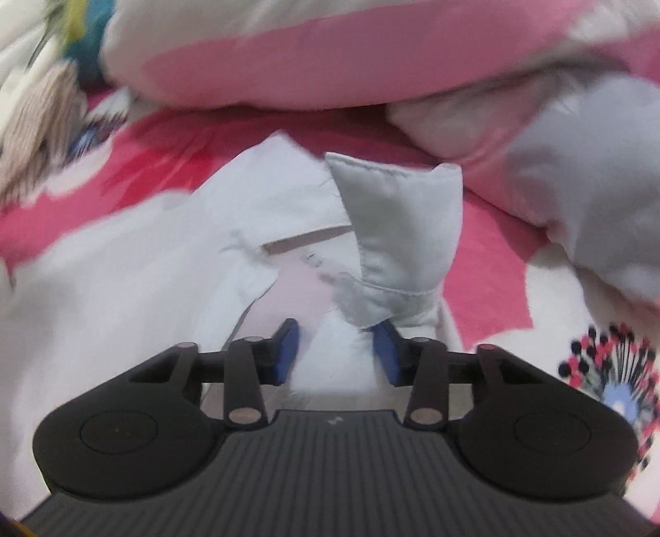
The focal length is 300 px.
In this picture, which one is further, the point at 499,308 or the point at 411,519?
the point at 499,308

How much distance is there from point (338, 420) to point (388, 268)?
0.068 metres

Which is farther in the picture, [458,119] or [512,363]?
[458,119]

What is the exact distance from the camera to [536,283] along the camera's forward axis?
165 mm

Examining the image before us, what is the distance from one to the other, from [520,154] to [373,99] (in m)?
0.110

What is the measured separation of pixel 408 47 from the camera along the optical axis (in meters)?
0.146

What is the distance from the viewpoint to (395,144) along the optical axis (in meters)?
0.227

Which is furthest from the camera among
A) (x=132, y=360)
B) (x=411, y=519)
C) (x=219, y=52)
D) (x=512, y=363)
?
(x=219, y=52)

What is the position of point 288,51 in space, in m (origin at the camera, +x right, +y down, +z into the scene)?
(-0.029, -0.142, 0.168)

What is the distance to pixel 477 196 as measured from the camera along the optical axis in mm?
205

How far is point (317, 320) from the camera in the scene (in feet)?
0.492

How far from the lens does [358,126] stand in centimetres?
23.9

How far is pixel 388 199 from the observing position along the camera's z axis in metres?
0.095

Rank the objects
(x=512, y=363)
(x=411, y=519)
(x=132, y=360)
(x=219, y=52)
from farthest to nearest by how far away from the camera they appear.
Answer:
(x=219, y=52), (x=132, y=360), (x=512, y=363), (x=411, y=519)

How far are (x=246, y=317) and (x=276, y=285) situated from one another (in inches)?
0.95

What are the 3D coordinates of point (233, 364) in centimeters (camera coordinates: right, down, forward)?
(-2.8, 2.8, 8.1)

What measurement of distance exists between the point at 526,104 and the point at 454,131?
5.5 cm

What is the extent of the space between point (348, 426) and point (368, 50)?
194mm

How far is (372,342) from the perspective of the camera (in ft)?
0.456

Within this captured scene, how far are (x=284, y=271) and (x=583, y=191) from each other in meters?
0.185

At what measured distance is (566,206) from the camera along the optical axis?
0.144 metres

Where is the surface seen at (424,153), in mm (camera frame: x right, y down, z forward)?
(72, -86, 221)

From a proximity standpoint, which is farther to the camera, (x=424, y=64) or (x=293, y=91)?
(x=293, y=91)
